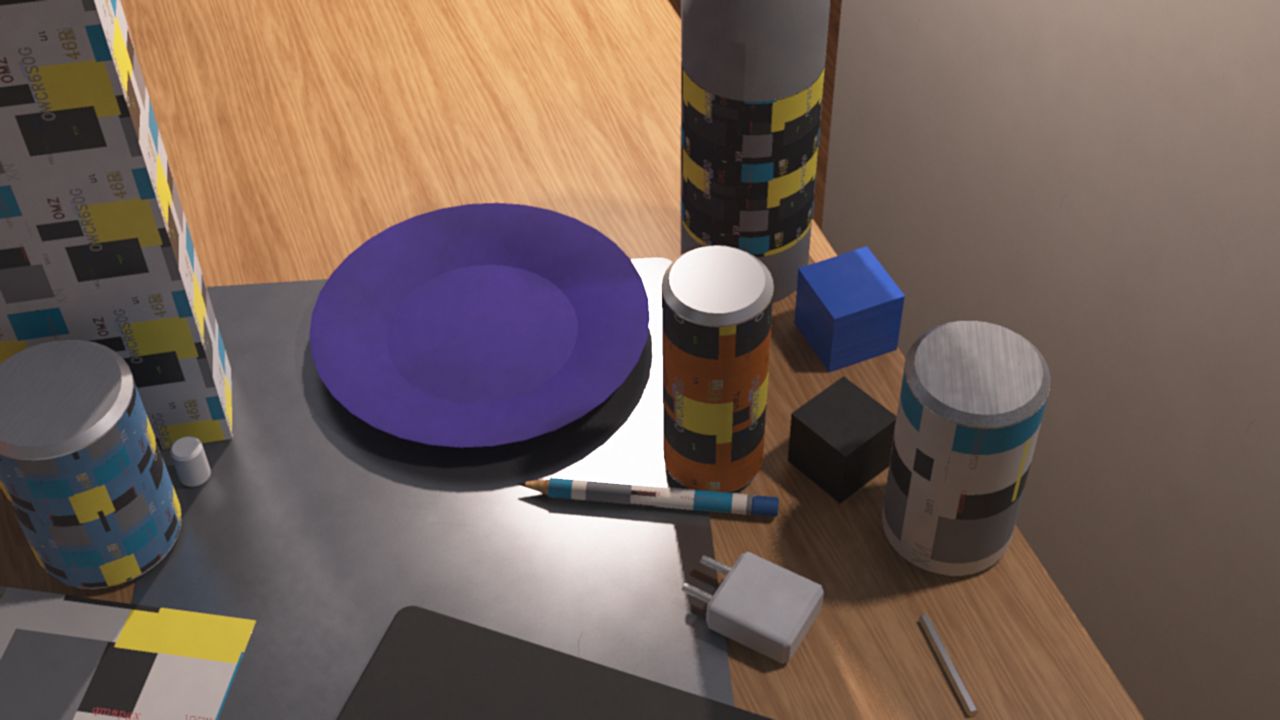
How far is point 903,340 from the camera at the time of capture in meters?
1.548

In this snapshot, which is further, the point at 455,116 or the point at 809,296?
the point at 455,116

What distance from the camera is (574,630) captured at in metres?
0.787

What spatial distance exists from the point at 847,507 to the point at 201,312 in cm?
34.8

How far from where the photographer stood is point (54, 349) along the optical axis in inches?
30.28

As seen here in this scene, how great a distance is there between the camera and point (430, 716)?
0.742m

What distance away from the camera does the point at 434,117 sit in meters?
1.061

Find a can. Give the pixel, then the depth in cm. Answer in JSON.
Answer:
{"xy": [963, 445], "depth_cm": 72.9}

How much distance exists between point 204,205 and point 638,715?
458 mm

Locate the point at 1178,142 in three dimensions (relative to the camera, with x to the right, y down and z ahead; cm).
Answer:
(34.3, -13.8, 102.9)

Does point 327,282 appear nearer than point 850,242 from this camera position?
Yes

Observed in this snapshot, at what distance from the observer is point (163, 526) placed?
31.76 inches

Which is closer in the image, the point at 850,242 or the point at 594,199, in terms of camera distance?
the point at 594,199

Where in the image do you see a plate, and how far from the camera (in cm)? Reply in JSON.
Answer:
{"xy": [479, 324], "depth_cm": 92.3}

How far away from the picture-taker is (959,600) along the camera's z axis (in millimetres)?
797

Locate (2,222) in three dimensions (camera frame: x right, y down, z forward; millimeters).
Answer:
(-292, -63, 740)

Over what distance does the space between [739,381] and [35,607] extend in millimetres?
366

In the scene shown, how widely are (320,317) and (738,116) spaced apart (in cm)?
26.4

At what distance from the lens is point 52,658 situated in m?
0.781
